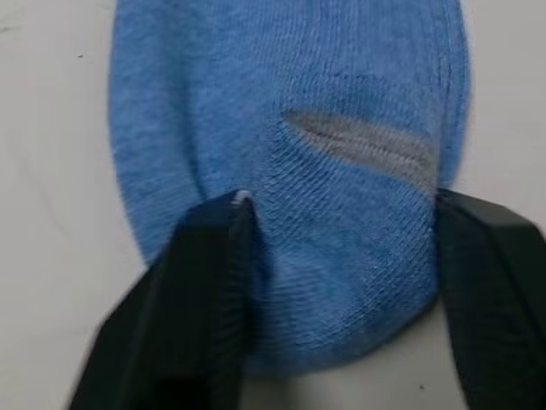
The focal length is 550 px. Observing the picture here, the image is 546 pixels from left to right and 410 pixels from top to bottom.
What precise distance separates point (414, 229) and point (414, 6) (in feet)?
0.173

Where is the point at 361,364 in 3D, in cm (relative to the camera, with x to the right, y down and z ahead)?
(1.4, 2.5, 8.9)

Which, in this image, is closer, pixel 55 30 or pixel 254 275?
pixel 254 275

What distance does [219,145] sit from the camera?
10.3 cm

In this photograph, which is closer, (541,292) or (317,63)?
(541,292)

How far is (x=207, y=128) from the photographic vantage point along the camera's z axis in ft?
0.347

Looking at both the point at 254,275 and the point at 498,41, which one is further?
the point at 498,41

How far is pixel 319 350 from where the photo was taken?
0.086 m

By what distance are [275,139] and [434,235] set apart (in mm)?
32

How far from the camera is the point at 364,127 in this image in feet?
0.321

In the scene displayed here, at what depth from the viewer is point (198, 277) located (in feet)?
0.230

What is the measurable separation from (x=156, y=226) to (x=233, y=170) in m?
0.017

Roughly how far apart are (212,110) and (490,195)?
0.179ft

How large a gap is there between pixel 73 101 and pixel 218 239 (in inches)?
2.10

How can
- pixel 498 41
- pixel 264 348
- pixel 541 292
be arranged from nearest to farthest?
pixel 541 292 < pixel 264 348 < pixel 498 41

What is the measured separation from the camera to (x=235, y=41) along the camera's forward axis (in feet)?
0.371

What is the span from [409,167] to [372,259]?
0.058 ft

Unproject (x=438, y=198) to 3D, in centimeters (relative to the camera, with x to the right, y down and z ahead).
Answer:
(2.8, -0.1, 9.2)

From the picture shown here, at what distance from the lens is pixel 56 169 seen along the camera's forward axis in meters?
0.103

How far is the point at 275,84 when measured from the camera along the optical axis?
10.4cm

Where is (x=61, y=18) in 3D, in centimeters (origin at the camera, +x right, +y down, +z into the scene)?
(-4.7, -4.1, 12.0)

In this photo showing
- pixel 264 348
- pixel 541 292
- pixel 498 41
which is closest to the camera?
pixel 541 292

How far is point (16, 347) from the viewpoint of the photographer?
90mm
